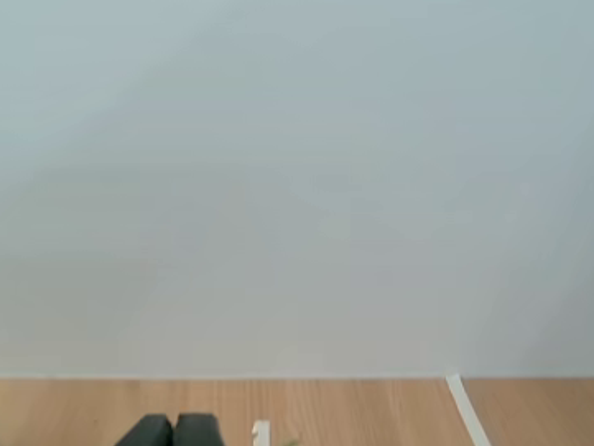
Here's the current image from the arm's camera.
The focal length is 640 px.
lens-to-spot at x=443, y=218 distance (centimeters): 50.3
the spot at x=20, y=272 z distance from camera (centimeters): 50.1
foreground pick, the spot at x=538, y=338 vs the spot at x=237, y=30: spot at x=237, y=30
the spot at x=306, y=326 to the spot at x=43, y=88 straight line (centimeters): 27.6
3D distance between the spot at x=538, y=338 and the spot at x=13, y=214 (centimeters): 44.1
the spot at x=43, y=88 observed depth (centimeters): 44.8
